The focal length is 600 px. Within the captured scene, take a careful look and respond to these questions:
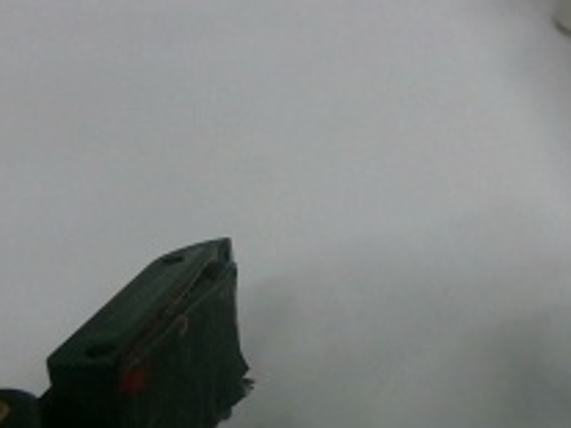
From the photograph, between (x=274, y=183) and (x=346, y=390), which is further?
(x=274, y=183)

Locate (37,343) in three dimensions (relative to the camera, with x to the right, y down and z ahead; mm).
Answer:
(-51, 28, 136)

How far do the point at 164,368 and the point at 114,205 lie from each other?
0.090 meters

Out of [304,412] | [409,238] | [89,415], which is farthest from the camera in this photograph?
[409,238]

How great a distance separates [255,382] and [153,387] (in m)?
0.056

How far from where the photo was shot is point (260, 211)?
151 millimetres

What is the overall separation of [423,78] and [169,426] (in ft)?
0.436

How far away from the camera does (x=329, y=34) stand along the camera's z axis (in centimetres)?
19.2

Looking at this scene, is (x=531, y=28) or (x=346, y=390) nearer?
(x=346, y=390)

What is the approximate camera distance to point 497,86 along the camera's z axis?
17.1 centimetres

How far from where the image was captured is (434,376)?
0.391ft

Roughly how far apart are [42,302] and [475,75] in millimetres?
129

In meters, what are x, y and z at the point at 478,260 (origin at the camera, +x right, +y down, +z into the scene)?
(0.045, 0.011, 0.135)

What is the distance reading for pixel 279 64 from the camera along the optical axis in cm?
18.5

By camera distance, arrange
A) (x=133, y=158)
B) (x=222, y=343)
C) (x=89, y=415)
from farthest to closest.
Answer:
1. (x=133, y=158)
2. (x=222, y=343)
3. (x=89, y=415)

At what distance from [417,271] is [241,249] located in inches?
1.64

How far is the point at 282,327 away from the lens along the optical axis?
0.430ft

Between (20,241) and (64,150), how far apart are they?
0.029 m

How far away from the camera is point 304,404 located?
120 mm

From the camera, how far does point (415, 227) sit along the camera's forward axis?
143mm

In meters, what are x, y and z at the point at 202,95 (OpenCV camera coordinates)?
(-0.022, -0.033, 0.179)

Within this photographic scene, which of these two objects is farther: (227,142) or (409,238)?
(227,142)

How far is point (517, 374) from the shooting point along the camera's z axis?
11.7cm
